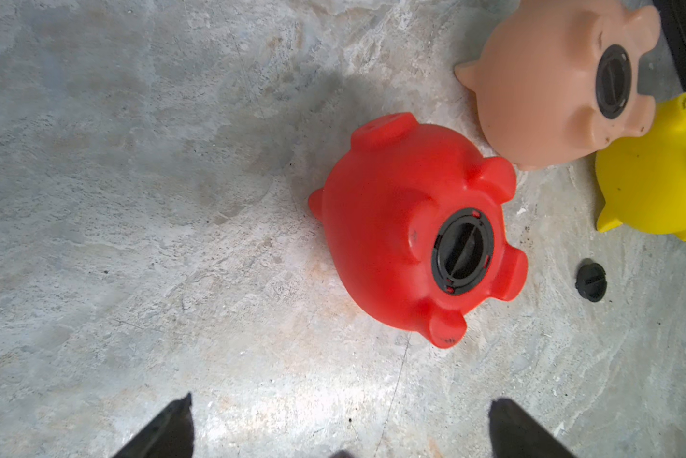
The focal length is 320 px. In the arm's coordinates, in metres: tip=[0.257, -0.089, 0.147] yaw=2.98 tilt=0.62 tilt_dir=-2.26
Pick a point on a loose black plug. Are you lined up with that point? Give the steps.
Loose black plug: at (591, 280)
Spot straight below the gripper: (272, 316)
Error right in the image ≈ 0.324 m
Error up in the image ≈ 0.013 m
Image right, in the arm's axes = (cos(yaw), sin(yaw)) = (cos(2.98), sin(2.98)) = (-0.987, 0.161)
Image up, in the arm's axes = (-sin(yaw), cos(yaw)) = (-0.161, -0.987)
Move = error right × image right + error up × image up = 0.324 × (-0.987, 0.161) + 0.013 × (-0.161, -0.987) = (-0.322, 0.039) m
New position = tip + move = (0.257, -0.089) + (-0.322, 0.039) = (-0.065, -0.050) m
Length of the move = √((-0.322)² + 0.039²) = 0.324 m
Lined up (within 0.02 m)? 0.324 ≥ 0.02, so no
